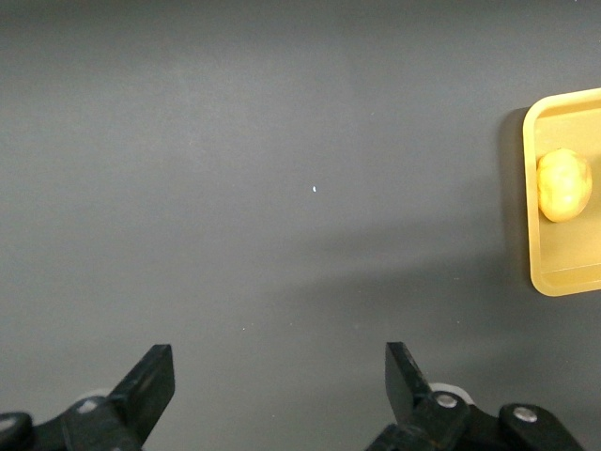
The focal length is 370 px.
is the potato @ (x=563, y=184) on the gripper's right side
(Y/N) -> Y
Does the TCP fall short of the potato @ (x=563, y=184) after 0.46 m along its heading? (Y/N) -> N
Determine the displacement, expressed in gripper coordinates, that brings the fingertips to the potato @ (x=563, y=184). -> right by 0.329 m, up by 0.093 m, forward by 0.288 m
